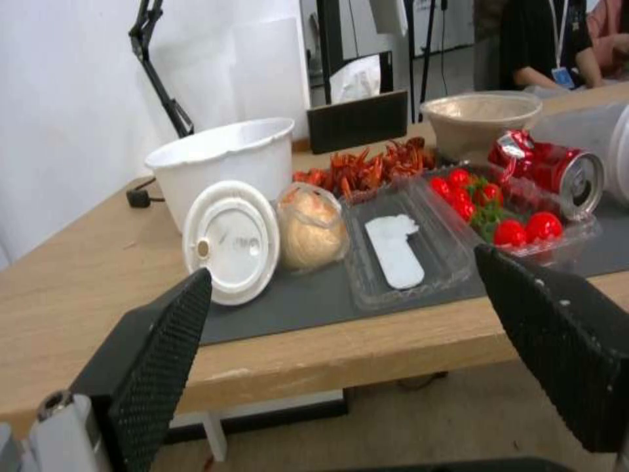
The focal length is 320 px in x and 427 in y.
Say the depth of pixel x=592, y=193. [centimetres] Digits only.

32.2

Compare the depth of pixel x=405, y=318 and pixel x=498, y=30; which is closer to the camera?

pixel x=405, y=318

What's the z-distance of pixel x=130, y=381 from the camera (centimetres)? Digits only.

7.3

